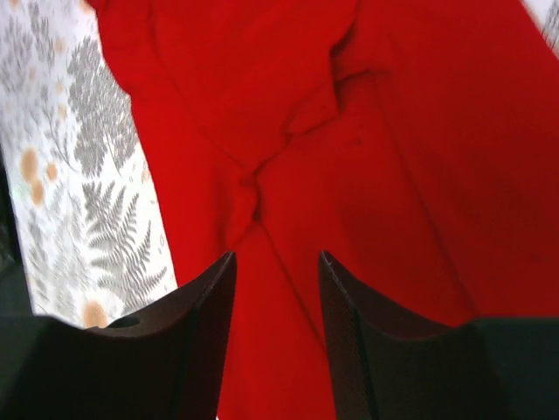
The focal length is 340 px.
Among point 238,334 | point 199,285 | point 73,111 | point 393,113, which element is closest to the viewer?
point 199,285

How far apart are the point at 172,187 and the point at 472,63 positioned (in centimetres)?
20.7

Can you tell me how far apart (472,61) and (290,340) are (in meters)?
0.184

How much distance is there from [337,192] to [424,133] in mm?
56

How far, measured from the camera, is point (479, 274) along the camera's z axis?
6.38 inches

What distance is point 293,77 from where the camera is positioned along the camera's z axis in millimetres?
209

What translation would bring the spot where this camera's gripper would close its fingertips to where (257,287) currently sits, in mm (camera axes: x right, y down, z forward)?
(-14, 30, 81)

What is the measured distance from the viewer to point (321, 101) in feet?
0.659

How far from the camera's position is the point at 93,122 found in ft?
1.110

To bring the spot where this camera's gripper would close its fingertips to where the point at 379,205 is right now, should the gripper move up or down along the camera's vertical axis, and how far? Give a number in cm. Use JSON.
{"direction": "up", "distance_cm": 2.4}

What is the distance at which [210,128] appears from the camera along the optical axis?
24.4cm

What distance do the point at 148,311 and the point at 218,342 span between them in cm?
2.7

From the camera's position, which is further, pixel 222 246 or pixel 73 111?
pixel 73 111

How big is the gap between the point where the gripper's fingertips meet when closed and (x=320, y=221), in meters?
0.066

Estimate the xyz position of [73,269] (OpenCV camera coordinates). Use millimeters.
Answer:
(-217, 58, 357)

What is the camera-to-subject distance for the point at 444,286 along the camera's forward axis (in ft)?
0.565

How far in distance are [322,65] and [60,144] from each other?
317 millimetres

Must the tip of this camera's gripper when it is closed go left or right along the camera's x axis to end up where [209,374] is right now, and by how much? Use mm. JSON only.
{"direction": "left", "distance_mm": 17}

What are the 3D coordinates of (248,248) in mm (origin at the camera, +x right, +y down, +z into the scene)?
(-21, 23, 233)

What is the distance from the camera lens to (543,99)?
14.8 cm

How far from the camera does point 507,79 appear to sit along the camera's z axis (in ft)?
0.509

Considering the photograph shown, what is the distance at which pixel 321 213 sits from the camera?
0.680ft

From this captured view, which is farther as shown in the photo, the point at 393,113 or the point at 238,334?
the point at 238,334

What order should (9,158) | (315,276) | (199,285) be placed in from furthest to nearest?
1. (9,158)
2. (315,276)
3. (199,285)

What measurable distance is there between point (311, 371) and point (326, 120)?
153 mm

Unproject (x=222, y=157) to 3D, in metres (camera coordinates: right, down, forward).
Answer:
(-0.040, -0.040, 0.239)

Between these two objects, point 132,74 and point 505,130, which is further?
point 132,74
